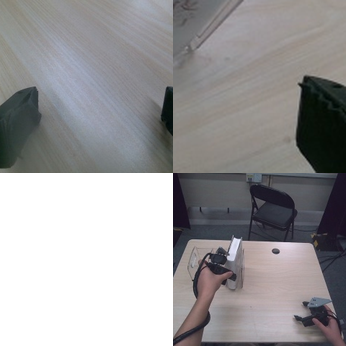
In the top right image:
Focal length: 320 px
Query: What's the camera depth reading for the point at (279, 126)?
Result: approximately 28.1 centimeters
Query: Which is further into the scene, the point at (191, 156) or the point at (299, 54)?
Result: the point at (299, 54)
Query: Along the viewing direction, how far away is the point at (239, 128)?
Result: approximately 26.7 centimeters
Query: what is distance of the point at (176, 118) to the camera
Result: approximately 24.7 centimeters
Query: What's the range from the camera to the point at (209, 157)?
Result: approximately 25.4 centimeters
Query: Straight-line distance, the point at (279, 126) to the point at (299, 54)?
Result: approximately 6.6 centimeters
Query: Judging from the image, how far is the point at (209, 157) from the point at (239, 128)?
Result: approximately 3.5 centimeters
